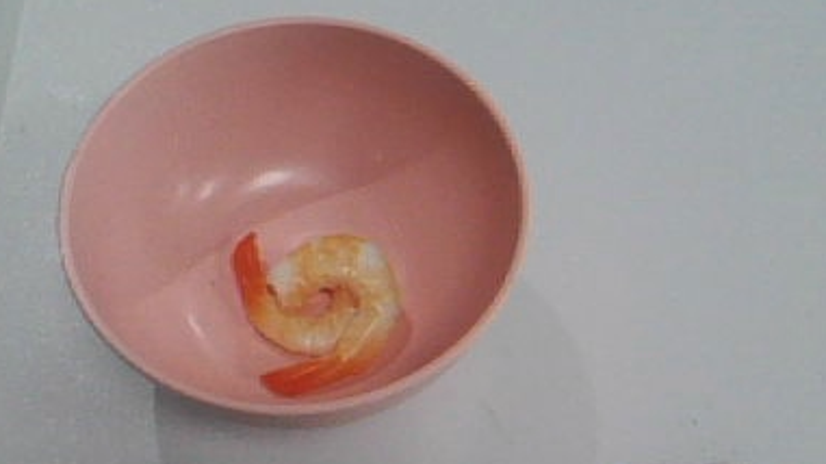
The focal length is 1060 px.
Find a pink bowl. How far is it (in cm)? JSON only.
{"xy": [287, 131], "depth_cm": 35.9}
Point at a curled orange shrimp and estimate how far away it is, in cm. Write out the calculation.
Pixel: (326, 304)
Opposite edges: (251, 320), (396, 282)
Size in pixels = sqrt((396 - 251)^2 + (320 - 282)^2) = 150 px
True size: about 4.8 cm
Depth = focal length * true size / size in pixels = 1060 * 4.8 / 150 = 33.9 cm
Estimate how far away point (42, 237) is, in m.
0.375
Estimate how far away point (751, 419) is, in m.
0.332
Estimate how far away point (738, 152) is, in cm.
38.2
